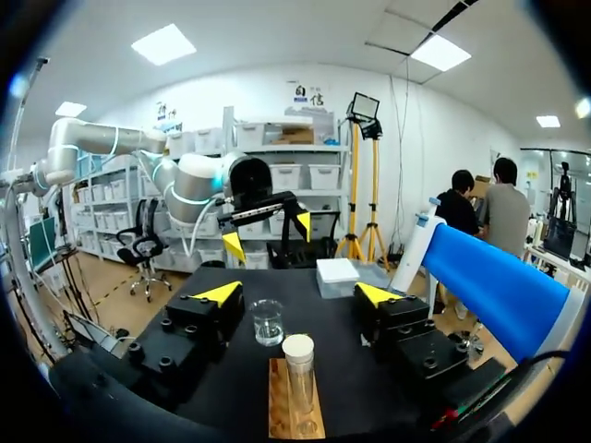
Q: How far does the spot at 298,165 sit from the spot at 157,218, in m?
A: 1.63
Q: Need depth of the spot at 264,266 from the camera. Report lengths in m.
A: 1.90
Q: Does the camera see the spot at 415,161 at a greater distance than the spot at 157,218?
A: Yes.
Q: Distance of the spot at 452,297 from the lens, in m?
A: 1.39
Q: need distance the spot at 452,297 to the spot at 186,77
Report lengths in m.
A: 4.26
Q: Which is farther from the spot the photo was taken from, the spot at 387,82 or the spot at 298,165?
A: spot at 387,82
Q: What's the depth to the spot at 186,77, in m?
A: 1.89
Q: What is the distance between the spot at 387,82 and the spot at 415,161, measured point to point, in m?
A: 1.18
